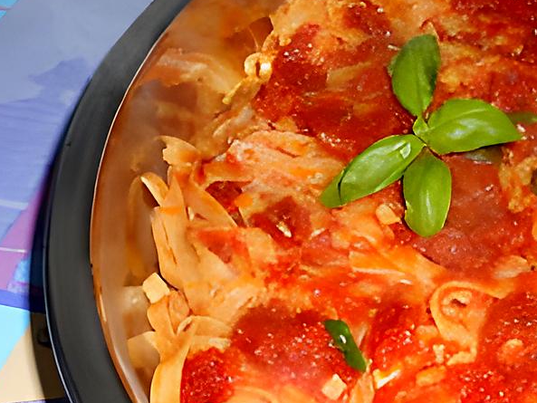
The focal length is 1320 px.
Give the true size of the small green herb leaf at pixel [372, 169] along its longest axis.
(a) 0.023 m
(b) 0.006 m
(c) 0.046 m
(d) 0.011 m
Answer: c
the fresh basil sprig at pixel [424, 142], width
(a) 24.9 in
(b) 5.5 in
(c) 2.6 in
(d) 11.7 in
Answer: c
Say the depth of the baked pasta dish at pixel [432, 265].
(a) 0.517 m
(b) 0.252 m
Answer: a
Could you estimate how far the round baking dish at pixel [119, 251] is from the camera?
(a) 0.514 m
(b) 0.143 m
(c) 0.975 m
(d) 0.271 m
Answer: a
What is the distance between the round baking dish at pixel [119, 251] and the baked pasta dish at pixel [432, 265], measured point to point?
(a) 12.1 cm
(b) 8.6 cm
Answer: a
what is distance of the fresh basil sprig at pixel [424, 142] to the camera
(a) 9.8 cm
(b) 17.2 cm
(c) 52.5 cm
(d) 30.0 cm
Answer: c
